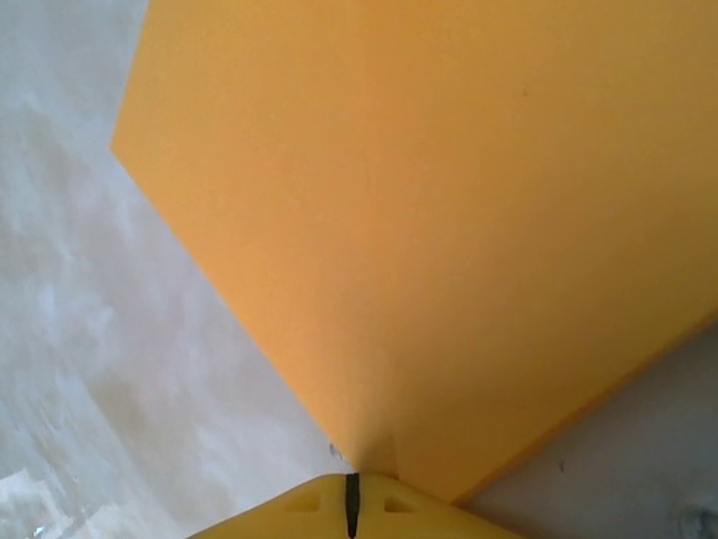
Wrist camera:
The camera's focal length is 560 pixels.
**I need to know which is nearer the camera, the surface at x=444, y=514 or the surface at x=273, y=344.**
The surface at x=444, y=514, it seems.

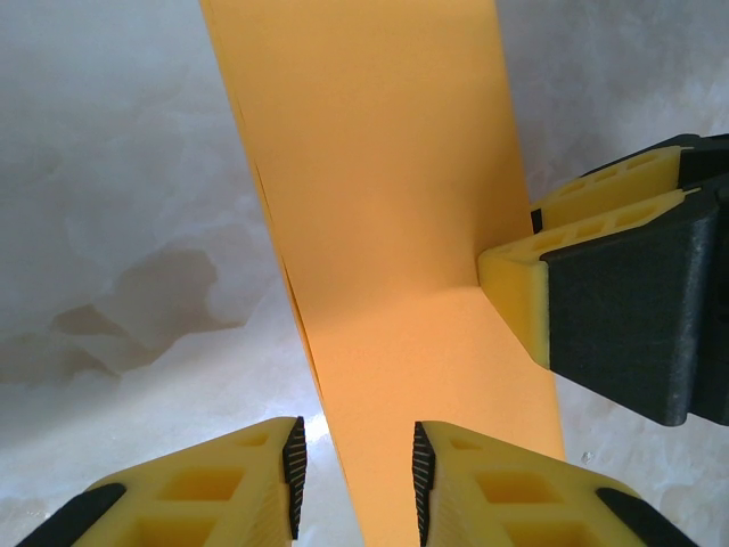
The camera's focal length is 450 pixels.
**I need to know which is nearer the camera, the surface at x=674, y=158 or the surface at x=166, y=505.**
The surface at x=166, y=505, it seems.

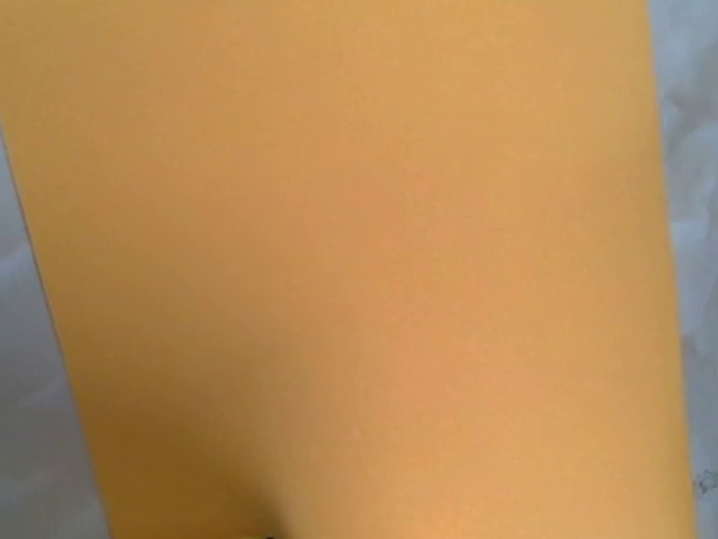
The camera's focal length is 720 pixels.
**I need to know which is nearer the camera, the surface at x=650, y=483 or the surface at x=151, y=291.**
The surface at x=151, y=291, it seems.

